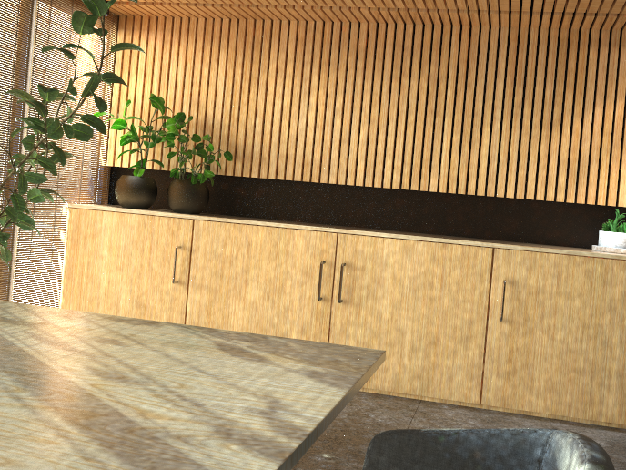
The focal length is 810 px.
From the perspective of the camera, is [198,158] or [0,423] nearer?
[0,423]

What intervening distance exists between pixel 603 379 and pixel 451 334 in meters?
1.14

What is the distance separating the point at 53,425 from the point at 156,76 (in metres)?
6.01

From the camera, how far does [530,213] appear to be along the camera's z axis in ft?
22.6

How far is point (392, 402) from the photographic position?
621cm

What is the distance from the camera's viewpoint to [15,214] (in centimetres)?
522

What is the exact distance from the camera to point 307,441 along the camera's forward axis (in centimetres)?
191

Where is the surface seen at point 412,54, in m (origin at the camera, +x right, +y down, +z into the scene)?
(0.88, -1.60, 7.09)

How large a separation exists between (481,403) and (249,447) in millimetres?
4735

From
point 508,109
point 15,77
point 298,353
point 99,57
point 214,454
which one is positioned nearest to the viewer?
point 214,454

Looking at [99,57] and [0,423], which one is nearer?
[0,423]

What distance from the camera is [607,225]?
642cm

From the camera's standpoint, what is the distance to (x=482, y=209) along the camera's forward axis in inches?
275

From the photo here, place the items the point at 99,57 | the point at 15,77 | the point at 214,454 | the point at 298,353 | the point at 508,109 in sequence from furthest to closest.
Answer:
the point at 99,57 > the point at 508,109 > the point at 15,77 > the point at 298,353 > the point at 214,454

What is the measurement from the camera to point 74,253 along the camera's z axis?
702 centimetres

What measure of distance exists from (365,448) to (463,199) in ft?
9.11

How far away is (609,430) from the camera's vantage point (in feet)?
19.5

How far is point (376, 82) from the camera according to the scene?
697 cm

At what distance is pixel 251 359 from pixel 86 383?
66cm

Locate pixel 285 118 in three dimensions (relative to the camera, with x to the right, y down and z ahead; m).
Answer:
(-0.25, -1.04, 7.18)

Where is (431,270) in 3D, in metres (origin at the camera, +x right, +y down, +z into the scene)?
(0.92, 0.27, 6.30)

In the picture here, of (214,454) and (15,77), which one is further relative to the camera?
(15,77)

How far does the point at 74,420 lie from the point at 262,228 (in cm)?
476
